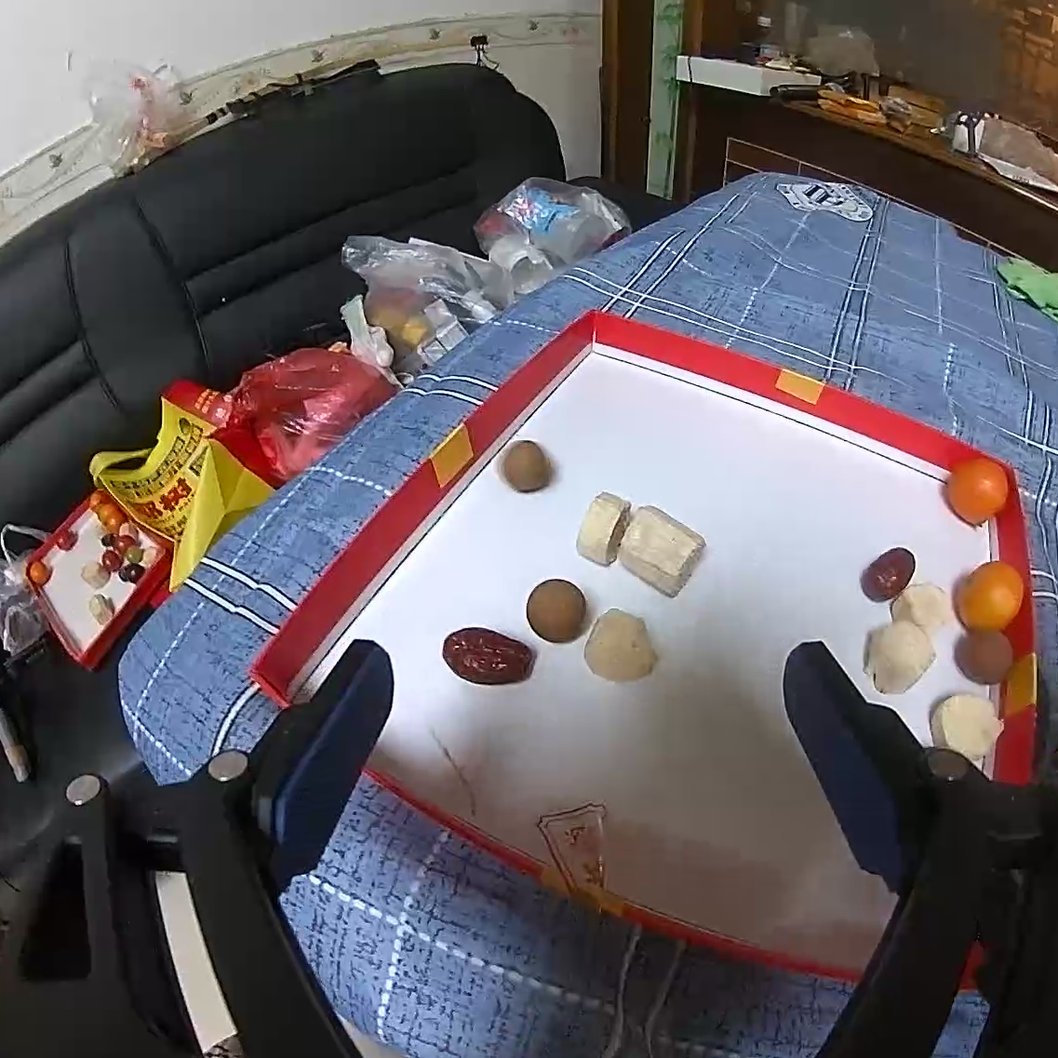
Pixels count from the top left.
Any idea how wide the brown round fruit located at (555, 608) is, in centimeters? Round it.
2

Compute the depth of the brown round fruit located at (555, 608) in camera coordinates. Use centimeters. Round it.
19

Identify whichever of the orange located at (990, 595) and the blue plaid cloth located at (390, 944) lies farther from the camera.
orange

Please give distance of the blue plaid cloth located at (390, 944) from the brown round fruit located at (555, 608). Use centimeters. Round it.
12

